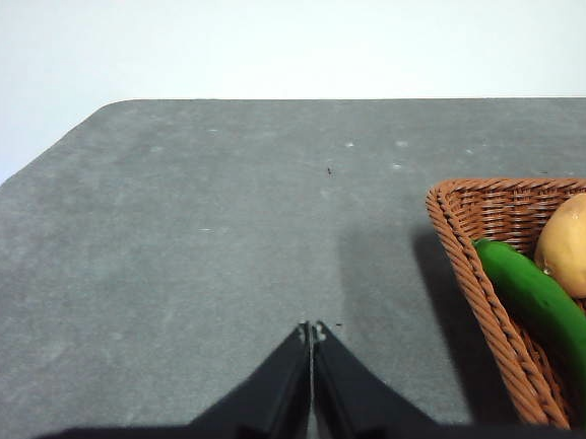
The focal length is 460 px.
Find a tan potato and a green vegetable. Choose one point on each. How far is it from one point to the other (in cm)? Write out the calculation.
Tan potato: pixel (582, 248), depth ≈ 27.8 cm
Green vegetable: pixel (534, 298), depth ≈ 26.8 cm
Gap in the image plane ≈ 4.4 cm
Depth gap = 27.8 - 26.8 = 1.0 cm
Straight-line distance = sqrt(gap in the image plane^2 + depth gap^2) = sqrt(4.4^2 + 1.0^2) = 4.5 cm
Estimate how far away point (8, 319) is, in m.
0.31
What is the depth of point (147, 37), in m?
0.67
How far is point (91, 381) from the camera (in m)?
0.27
